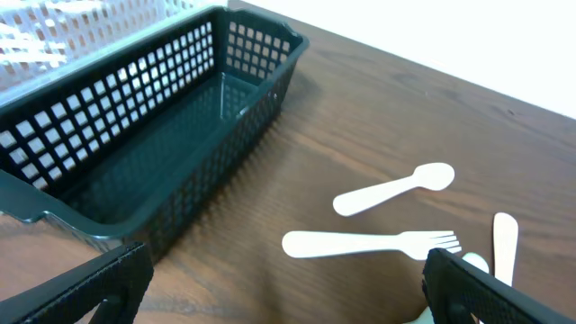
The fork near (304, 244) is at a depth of twenty-five centimetres.
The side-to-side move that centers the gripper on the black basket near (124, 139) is sixteen centimetres to the left.
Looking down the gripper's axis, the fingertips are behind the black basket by nineteen centimetres.
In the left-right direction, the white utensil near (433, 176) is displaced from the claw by seventeen centimetres to the right.
